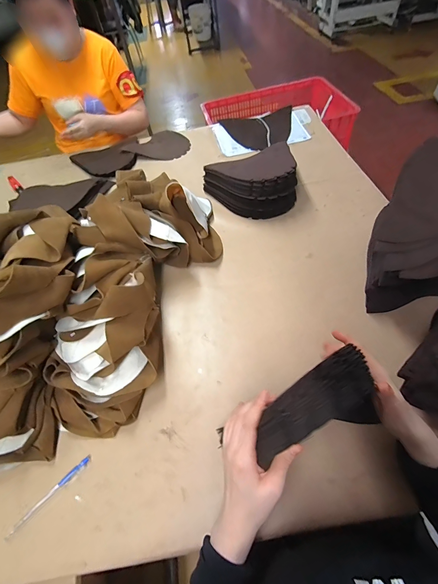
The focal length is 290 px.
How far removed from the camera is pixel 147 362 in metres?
0.49

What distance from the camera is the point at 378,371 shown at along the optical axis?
0.38 meters

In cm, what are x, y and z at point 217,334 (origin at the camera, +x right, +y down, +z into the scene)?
(-0.3, 8.4, 56.5)

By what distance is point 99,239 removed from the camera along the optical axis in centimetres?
56.1

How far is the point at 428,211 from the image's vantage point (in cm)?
43.1

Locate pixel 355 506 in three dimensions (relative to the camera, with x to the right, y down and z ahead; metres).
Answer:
(0.189, 0.298, 0.396)

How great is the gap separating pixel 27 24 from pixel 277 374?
3.869 feet

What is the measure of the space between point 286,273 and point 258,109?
1092 millimetres

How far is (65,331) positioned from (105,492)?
26.0 cm

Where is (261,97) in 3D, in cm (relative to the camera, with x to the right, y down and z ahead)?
(19.9, -89.9, 132.0)

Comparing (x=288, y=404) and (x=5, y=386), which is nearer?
(x=288, y=404)

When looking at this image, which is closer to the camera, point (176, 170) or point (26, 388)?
point (26, 388)

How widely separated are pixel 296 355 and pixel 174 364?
8.95 inches

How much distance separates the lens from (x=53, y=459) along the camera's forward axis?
0.46 meters

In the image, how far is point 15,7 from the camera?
812 millimetres

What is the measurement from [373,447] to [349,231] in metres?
0.45

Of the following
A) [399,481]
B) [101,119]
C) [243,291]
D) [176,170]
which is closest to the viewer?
[399,481]

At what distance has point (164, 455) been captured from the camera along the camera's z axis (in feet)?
1.49

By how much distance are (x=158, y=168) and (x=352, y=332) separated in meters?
0.75

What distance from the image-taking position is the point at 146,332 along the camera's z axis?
0.49 meters

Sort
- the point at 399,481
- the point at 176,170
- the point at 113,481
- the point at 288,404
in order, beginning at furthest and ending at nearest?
the point at 176,170 → the point at 113,481 → the point at 399,481 → the point at 288,404

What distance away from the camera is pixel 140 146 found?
96.9 cm

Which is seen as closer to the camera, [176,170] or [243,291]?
[243,291]
